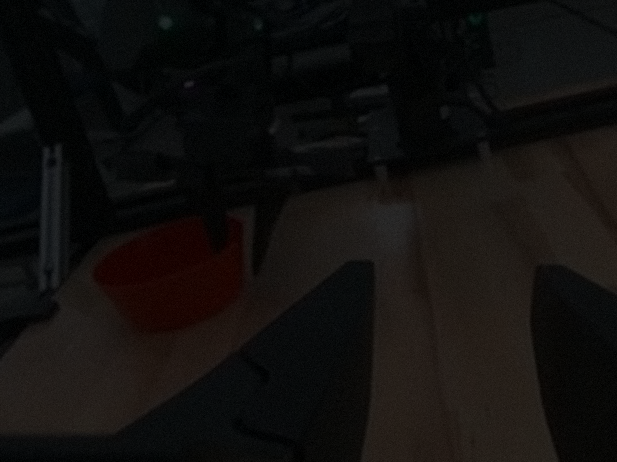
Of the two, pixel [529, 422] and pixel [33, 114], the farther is pixel [33, 114].
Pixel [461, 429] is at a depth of 37.4 cm.
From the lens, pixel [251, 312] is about 55.7 cm away.
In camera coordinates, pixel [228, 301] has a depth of 57.5 cm.
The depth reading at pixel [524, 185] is 62.9 cm.
